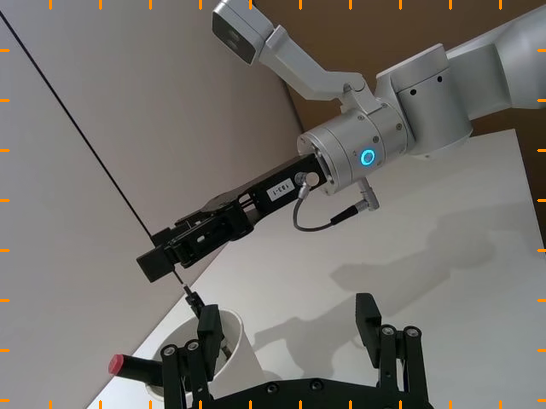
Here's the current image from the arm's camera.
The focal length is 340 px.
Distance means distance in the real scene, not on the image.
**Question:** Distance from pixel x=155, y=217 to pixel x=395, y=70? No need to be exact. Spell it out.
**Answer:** forty-three centimetres

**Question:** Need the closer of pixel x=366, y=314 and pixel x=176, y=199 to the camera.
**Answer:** pixel x=366, y=314

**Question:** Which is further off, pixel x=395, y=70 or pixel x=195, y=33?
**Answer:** pixel x=195, y=33

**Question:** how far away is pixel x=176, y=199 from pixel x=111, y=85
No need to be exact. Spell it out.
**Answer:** twenty-one centimetres

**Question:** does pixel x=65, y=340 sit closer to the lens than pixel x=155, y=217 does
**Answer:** yes

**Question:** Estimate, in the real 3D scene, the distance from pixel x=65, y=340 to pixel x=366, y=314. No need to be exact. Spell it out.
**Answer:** forty-three centimetres

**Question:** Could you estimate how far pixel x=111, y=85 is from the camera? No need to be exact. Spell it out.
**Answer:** fifty-two centimetres

